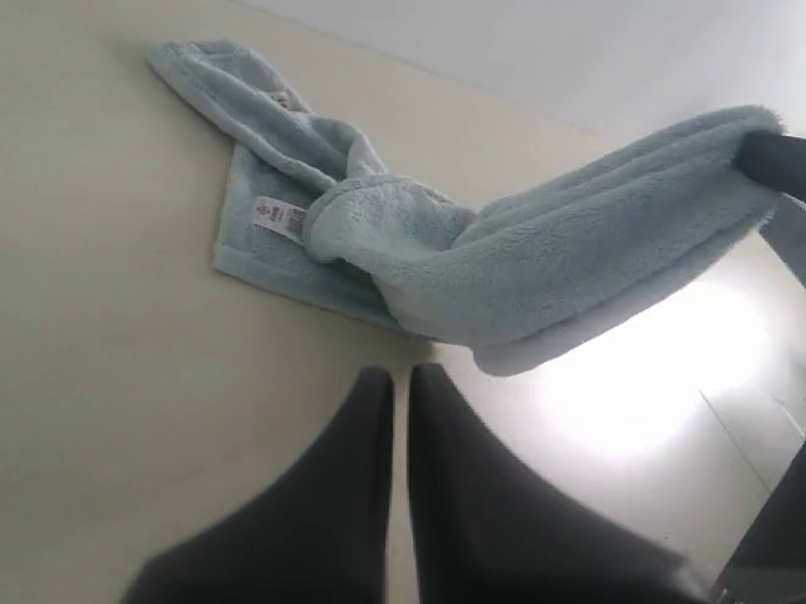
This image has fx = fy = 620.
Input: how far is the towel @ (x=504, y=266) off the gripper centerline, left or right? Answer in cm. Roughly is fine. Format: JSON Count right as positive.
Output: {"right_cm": 6}
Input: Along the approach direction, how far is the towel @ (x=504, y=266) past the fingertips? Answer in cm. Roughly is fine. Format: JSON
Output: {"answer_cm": 27}
